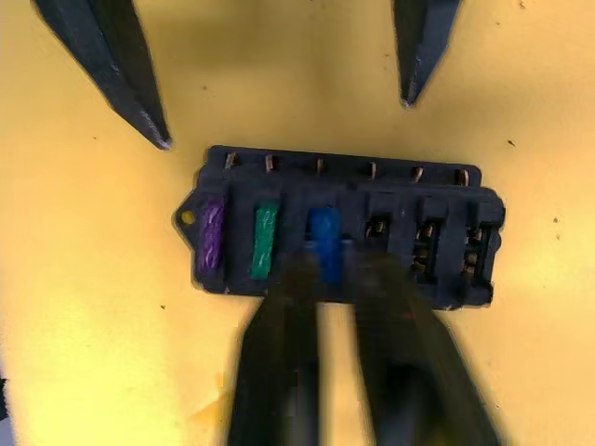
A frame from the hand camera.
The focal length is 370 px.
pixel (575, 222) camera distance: 0.126 meters
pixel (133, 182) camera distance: 0.122 meters
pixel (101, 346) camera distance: 0.132 meters
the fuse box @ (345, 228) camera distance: 0.107 meters
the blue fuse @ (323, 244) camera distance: 0.104 meters
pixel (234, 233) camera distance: 0.107 meters
